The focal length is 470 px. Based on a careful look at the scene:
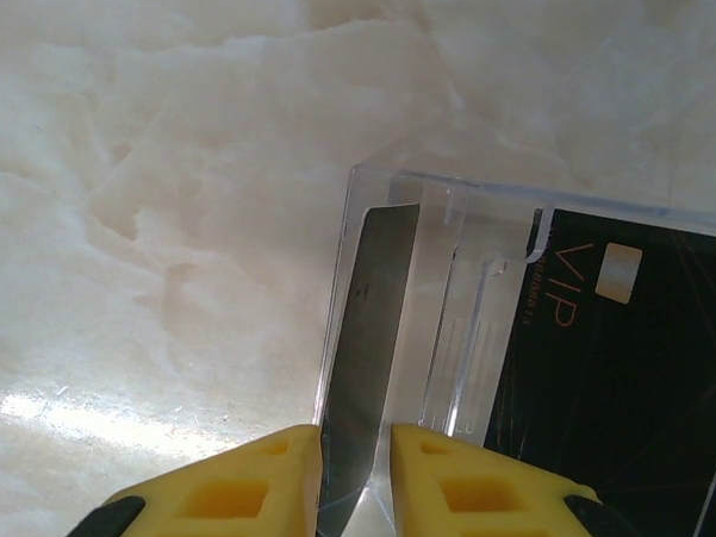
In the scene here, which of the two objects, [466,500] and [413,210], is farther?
[413,210]

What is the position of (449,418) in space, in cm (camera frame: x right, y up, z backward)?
(2.9, -4.8, -15.1)

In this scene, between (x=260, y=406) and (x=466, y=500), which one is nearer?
(x=466, y=500)

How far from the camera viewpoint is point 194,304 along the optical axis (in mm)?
133

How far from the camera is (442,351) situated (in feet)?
0.481

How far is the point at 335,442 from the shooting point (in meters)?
0.101

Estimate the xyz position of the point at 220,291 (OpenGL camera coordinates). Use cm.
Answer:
(-3.9, -0.6, -13.4)

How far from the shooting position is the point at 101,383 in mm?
135

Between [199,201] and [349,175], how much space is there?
0.042 metres

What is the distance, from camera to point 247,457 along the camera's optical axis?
2.96 inches

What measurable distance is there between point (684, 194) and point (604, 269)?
0.079m

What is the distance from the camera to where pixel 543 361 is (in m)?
0.108

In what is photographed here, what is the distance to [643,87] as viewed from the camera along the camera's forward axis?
138 millimetres

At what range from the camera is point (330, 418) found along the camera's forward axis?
96 millimetres

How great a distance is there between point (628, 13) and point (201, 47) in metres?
0.118

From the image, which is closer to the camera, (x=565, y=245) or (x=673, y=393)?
(x=673, y=393)

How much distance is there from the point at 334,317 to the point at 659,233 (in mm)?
85

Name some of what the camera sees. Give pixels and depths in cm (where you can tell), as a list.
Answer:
- clear plastic rack [447,276]
- black VIP-lettered card [614,383]: 9.0 cm
